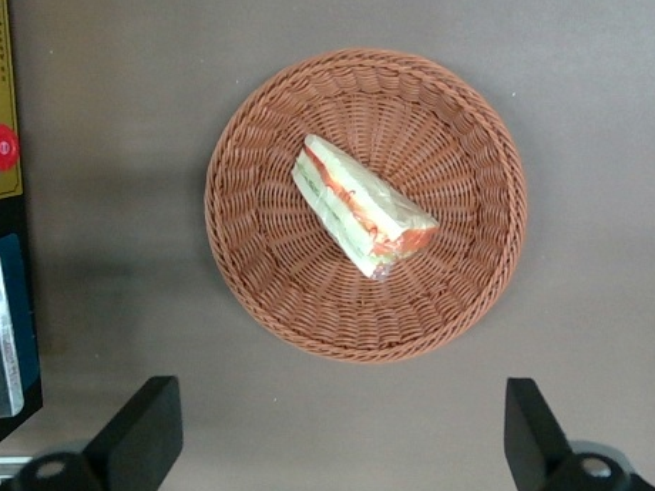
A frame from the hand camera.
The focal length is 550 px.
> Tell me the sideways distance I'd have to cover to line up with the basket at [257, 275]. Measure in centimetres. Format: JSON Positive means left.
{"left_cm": 11.5}
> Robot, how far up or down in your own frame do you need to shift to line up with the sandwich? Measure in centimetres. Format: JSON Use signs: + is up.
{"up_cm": 0.5}
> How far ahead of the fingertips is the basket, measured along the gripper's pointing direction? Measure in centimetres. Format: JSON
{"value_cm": 37.2}
